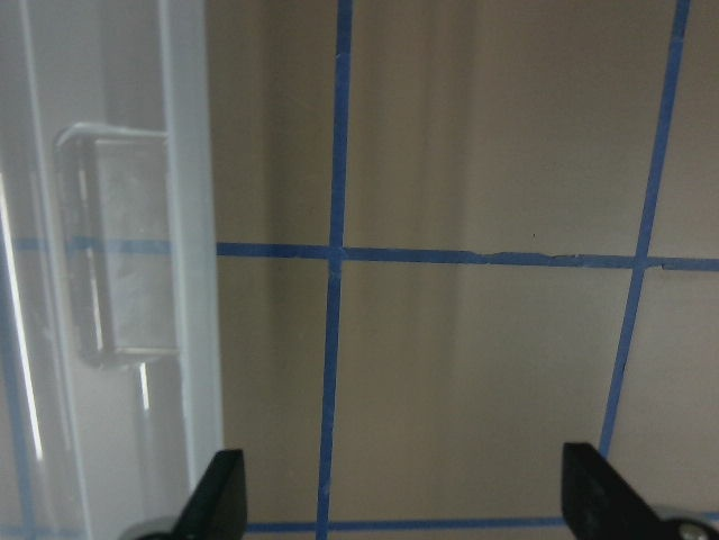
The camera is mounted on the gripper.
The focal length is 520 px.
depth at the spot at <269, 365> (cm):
40.5
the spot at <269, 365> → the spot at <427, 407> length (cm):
13.3
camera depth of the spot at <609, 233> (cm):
39.9
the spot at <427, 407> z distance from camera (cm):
42.7
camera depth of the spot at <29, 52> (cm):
33.4
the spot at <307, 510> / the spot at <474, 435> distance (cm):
15.5
